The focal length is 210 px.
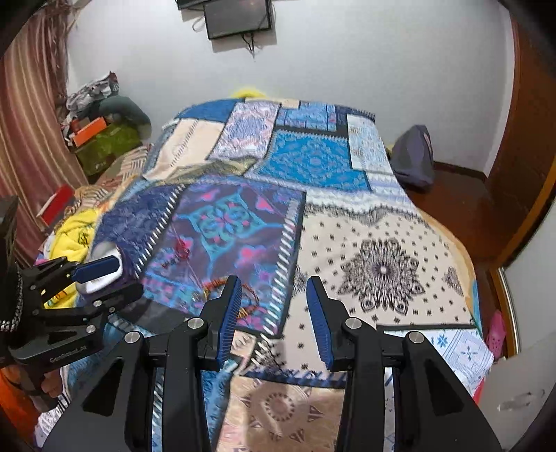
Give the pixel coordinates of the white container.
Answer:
[106, 280]

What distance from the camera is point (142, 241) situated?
0.296 metres

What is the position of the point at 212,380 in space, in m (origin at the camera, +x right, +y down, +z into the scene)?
(-0.059, 0.152, 0.172)

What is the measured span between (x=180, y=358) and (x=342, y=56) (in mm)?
1478

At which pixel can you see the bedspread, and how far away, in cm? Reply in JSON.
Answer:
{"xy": [382, 243], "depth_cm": 23.0}

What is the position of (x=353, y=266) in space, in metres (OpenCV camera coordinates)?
(0.093, 0.042, 0.227)

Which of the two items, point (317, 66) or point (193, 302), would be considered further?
point (317, 66)

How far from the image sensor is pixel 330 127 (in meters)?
0.594

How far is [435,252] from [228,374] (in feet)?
0.930

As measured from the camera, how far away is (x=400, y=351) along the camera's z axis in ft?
0.203

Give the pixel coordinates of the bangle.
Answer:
(222, 288)

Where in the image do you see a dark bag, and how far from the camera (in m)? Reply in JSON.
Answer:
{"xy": [413, 156], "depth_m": 1.086}

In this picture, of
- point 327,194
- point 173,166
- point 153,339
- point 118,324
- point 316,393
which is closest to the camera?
point 153,339

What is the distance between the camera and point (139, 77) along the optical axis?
111.5 cm

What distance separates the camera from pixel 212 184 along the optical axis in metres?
0.352

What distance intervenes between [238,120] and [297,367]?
2.329 feet

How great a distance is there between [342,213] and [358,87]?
125.3 centimetres

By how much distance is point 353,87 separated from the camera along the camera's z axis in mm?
1080

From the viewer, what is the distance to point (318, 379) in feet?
0.458

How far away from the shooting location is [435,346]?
0.125m

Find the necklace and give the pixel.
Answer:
(181, 250)

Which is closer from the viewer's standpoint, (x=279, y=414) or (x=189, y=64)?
(x=279, y=414)

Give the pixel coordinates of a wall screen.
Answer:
(240,17)
